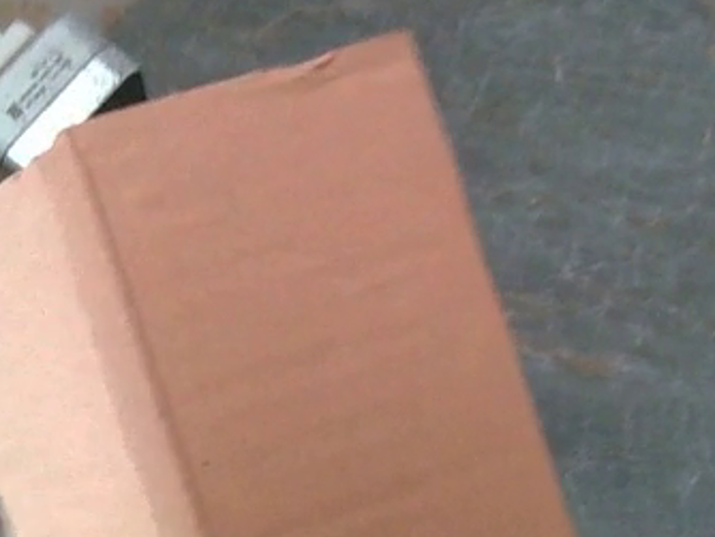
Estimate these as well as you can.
Prompt: What's the camera-distance offset of point column 613, row 285 beyond point column 187, row 525? [cm] Answer in JSON.
Response: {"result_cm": 33}

